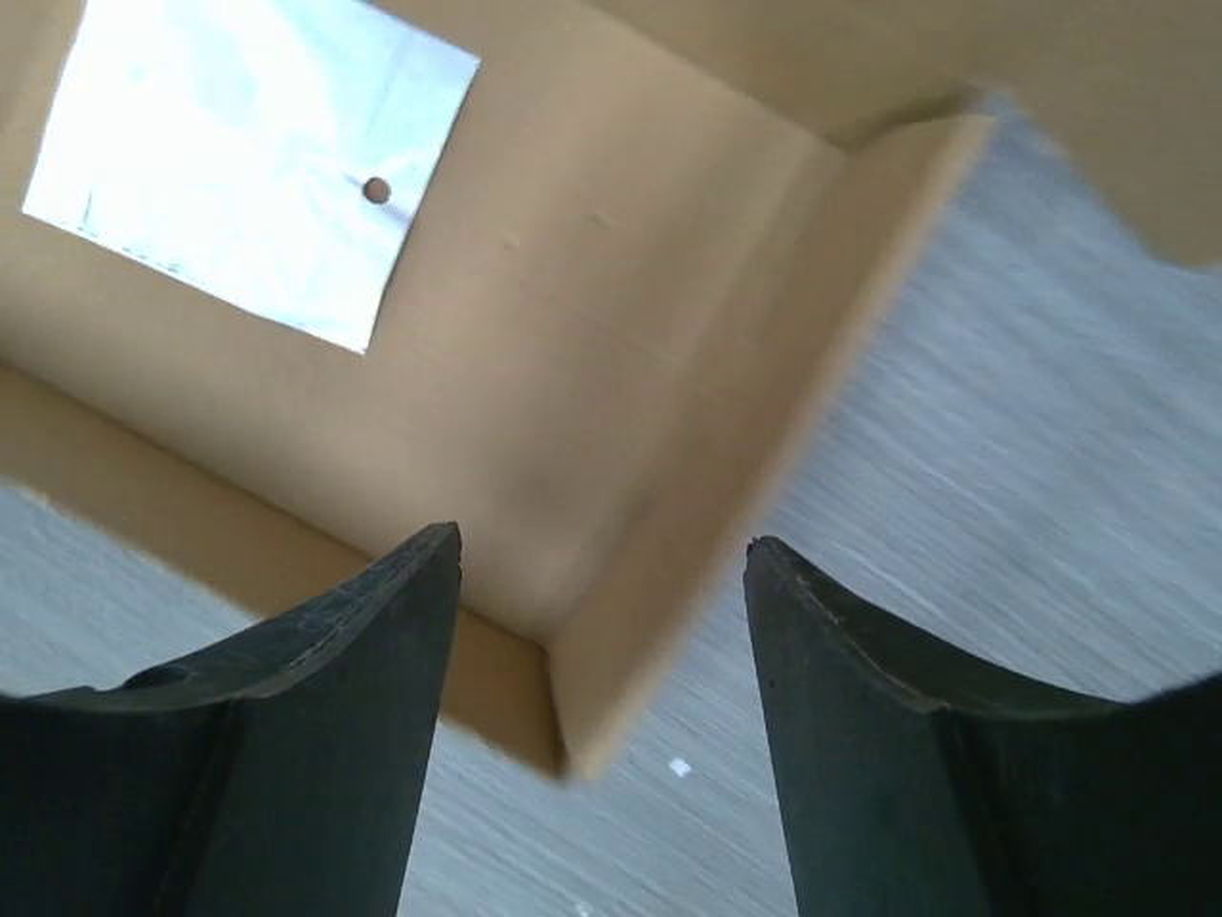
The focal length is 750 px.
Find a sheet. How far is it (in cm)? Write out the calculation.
Position in the image: (249, 163)
Edge pixels: (67, 59), (420, 202)
Apparent size = sqrt((420 - 67)**2 + (202 - 59)**2) = 381 px
Real size ~ 10.9 cm
Depth = focal length * real size / apparent size = 750 * 10.9 / 381 = 21.5 cm
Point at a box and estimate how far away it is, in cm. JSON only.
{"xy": [631, 440], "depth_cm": 23.0}
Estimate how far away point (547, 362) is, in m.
0.227
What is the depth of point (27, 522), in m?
0.234
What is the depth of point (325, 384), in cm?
22.8
